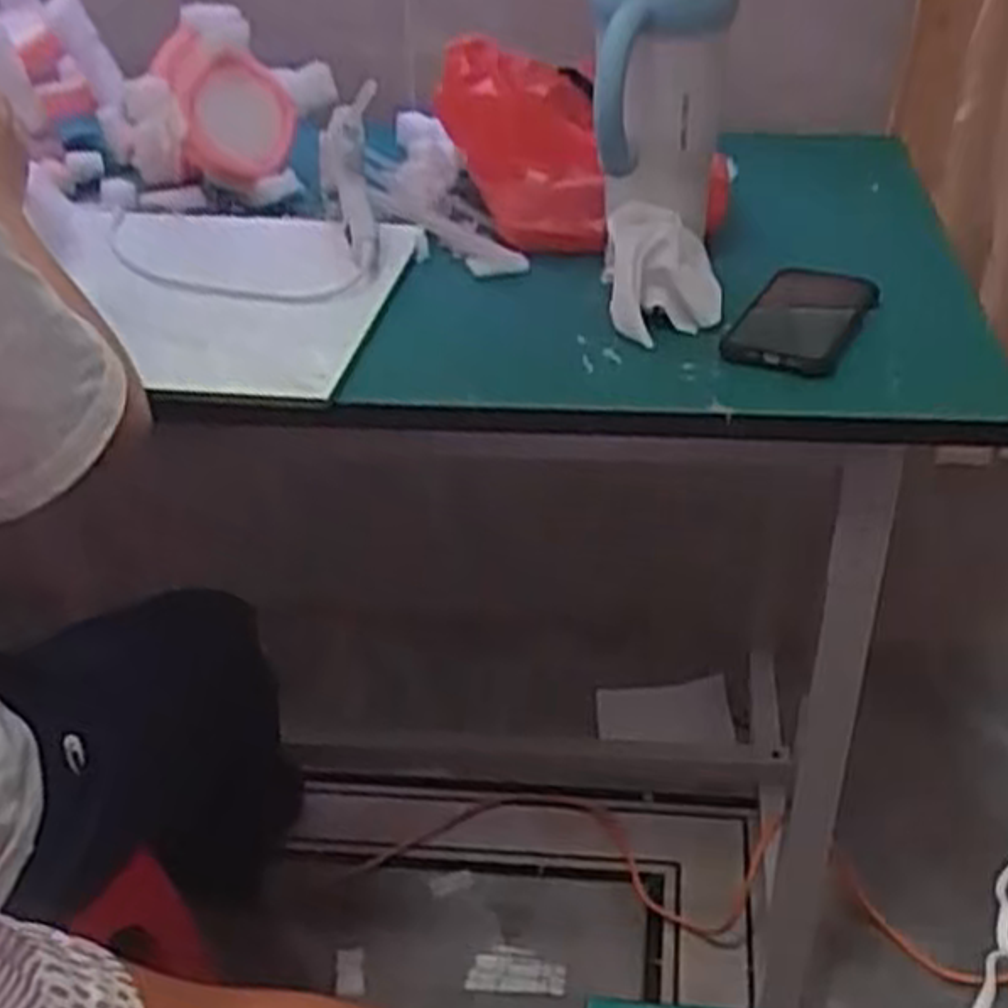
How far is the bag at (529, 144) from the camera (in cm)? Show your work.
Opposite edges: (491, 40), (526, 253)
True size ~ 17.4 cm
Size in pixels = sqrt((526 - 491)**2 + (253 - 40)**2) = 216 px
Focal length ~ 1240 px
Depth = focal length * true size / size in pixels = 1240 * 17.4 / 216 = 99.9 cm
